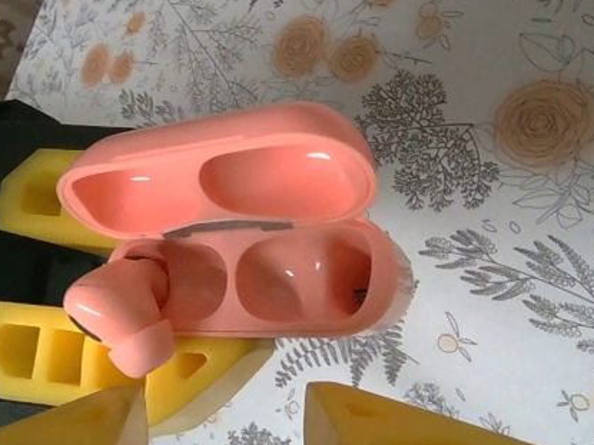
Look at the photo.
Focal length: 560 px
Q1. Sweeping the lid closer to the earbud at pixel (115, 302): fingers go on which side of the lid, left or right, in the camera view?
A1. Right

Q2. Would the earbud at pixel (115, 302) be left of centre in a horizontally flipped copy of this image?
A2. No

